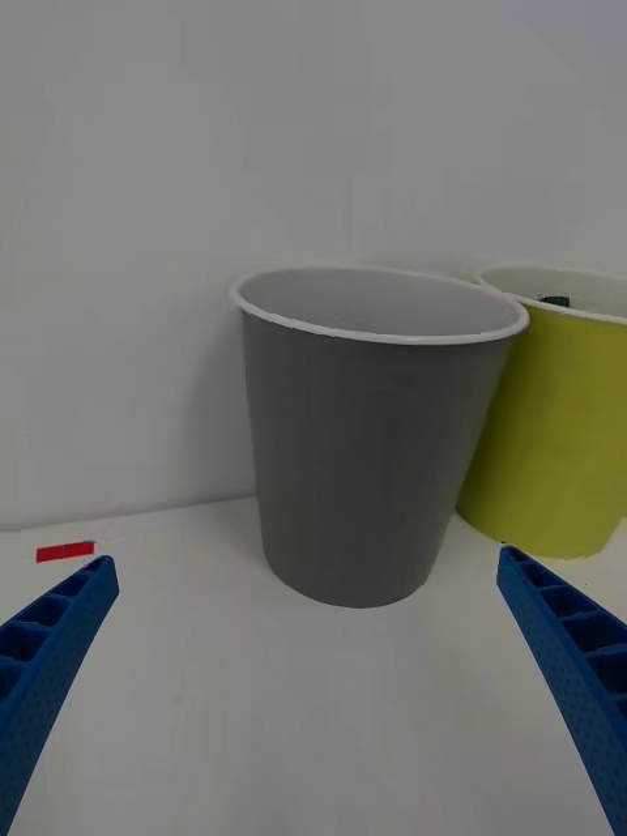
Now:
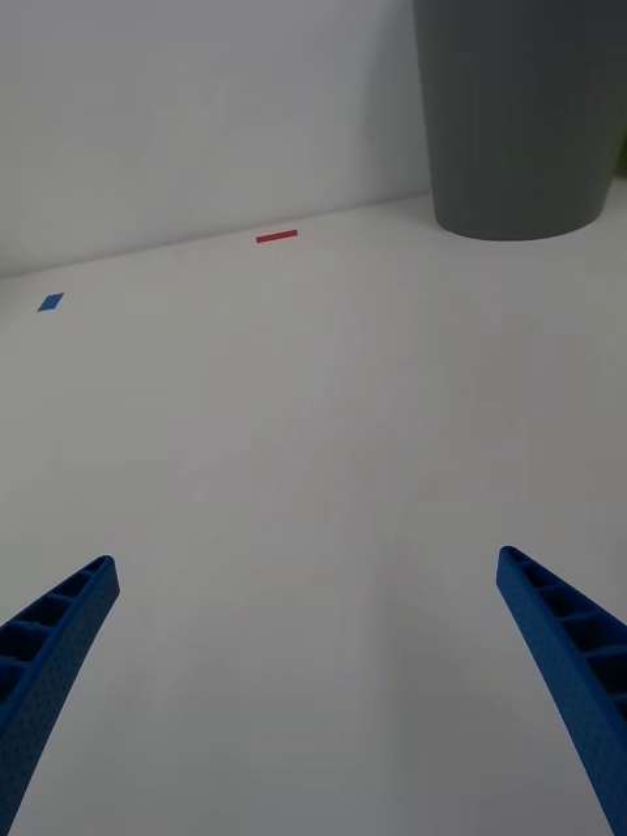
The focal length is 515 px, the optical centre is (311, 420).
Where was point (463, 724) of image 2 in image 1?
out of view
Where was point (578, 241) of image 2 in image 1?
[414, 613]
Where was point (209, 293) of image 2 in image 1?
out of view
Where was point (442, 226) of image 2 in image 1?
[267, 563]
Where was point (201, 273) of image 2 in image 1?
out of view
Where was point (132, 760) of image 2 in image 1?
out of view
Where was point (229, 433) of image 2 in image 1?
out of view
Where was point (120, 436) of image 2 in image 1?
out of view
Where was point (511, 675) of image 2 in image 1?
out of view
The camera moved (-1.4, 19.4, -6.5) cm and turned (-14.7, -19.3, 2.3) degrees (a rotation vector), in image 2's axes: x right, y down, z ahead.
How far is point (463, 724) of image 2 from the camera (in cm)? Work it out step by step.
Match in image 1: out of view, so can't triangulate
Depth ~ 16.4 cm
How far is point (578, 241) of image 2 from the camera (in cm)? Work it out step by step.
Match in image 1: (414, 613)
Lens distortion: small
With the camera's turn undone = (414, 613) rotated by (14.7, 19.3, -2.3) degrees = (609, 479)
Disparity in y = 479 - 241 = 238 px
Pixels from centre = 479 - 420 = 59 px
Depth = (focal length * move down - pixels from centre * move ahead) / disparity = (515 * 19.4 - 59 * (-6.5)) / 238 = (9991 - (-383.5)) / 238 = 10374.5 / 238 = 43.6 cm
